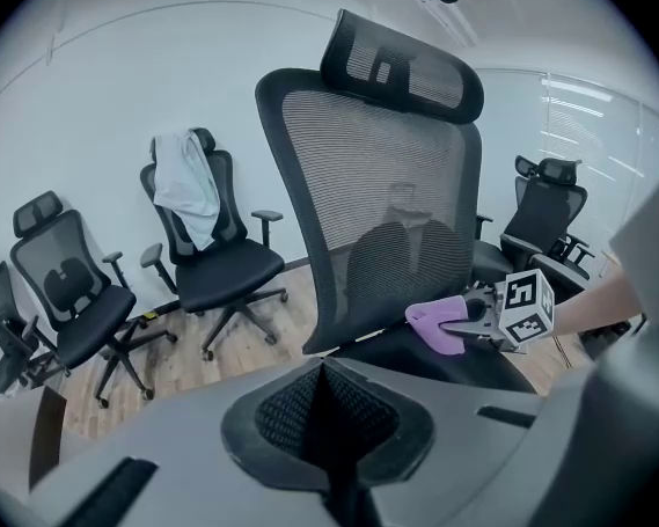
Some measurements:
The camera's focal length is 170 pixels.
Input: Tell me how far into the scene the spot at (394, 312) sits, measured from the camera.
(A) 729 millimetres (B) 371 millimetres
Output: B
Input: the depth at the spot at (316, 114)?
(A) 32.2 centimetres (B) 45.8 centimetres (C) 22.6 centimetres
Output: C
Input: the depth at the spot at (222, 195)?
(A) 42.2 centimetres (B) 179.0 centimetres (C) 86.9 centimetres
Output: C
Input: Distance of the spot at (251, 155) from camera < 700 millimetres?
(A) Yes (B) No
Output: B
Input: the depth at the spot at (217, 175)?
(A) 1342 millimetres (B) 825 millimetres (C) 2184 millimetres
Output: B
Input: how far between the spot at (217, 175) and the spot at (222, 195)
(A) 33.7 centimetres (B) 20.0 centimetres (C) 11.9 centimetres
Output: C
